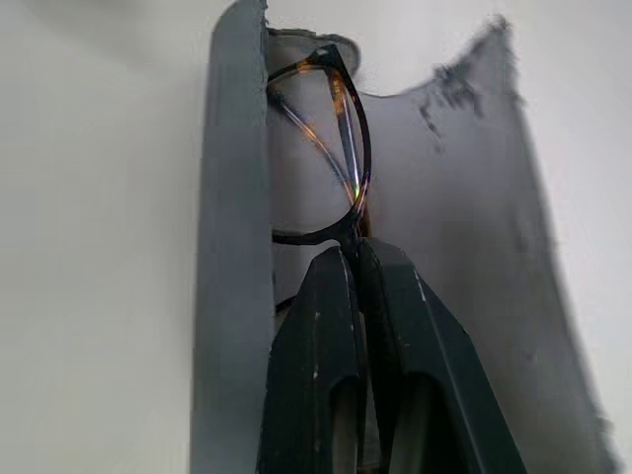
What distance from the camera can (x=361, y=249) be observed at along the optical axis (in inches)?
3.60

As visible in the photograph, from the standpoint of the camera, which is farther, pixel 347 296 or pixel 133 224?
pixel 133 224

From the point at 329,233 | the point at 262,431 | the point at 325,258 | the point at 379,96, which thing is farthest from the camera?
the point at 379,96

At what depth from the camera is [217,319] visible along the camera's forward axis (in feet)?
0.265

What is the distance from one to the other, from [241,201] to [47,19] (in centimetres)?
11.5

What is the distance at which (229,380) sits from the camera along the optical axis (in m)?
0.075

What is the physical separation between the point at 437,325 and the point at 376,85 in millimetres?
136

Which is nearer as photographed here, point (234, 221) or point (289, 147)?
point (234, 221)

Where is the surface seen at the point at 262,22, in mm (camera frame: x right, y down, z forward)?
(-15, -67, 121)

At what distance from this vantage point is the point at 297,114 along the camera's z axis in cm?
13.1

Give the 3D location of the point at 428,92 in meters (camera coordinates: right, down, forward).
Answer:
(0.054, -0.067, 0.180)

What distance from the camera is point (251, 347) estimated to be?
3.00 inches

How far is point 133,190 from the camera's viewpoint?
0.411 feet

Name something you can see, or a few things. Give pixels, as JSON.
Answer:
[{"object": "glasses", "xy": [321, 158]}]

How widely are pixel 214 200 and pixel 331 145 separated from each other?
0.169 feet

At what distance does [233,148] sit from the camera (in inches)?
3.77

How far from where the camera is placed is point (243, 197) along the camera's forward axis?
9.0 centimetres
